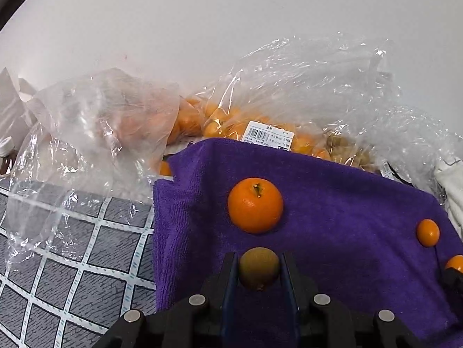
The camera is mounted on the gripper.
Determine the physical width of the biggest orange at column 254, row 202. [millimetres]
41
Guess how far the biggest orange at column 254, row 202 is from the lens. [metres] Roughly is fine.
0.15
